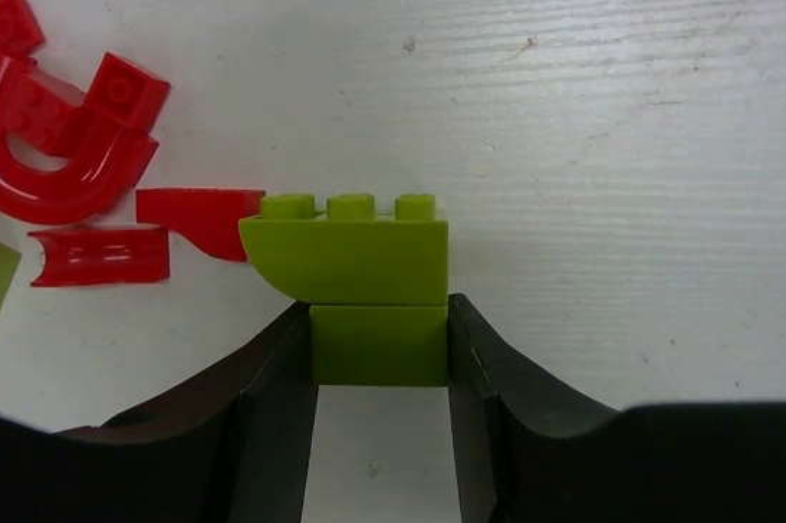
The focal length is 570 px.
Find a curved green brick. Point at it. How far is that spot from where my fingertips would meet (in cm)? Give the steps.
Where the fingertips would meet: pixel (383, 307), depth ≈ 14.9 cm
Curved green brick: pixel (338, 257), depth ≈ 12.9 cm
Ahead = object depth - fingertip depth = 12.9 - 14.9 = -2.0 cm
Right of the fingertips ≈ -1.0 cm
Down from the fingertips ≈ -1.4 cm
Straight-line distance = sqrt(ahead^2 + right^2 + down^2) = sqrt((-2.0)^2 + (-1.0)^2 + (-1.4)^2) = 2.6 cm
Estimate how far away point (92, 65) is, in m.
0.168
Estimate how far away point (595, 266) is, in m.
0.159
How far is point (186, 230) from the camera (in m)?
0.158
